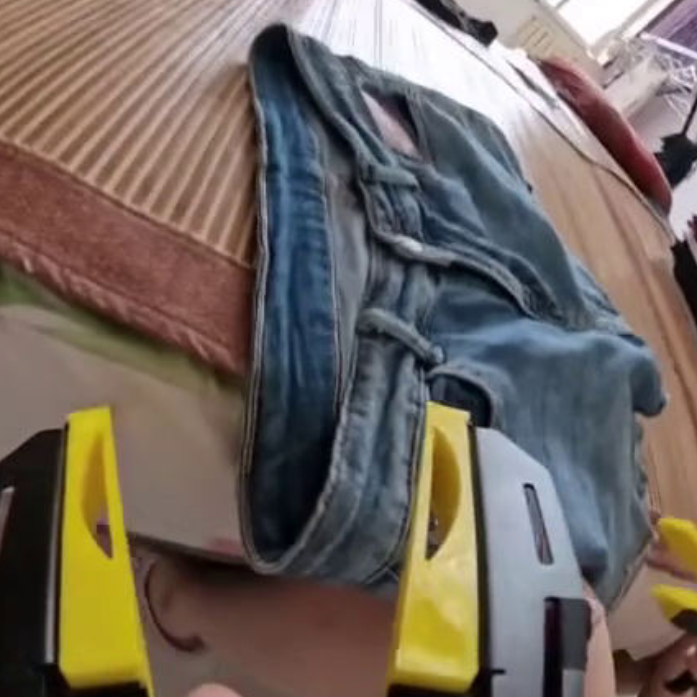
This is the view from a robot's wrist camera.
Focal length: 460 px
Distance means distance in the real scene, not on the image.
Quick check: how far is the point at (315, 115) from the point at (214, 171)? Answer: Around 0.133 meters.
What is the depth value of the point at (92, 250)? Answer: Roughly 0.222 meters from the viewpoint.
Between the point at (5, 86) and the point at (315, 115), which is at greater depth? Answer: the point at (315, 115)
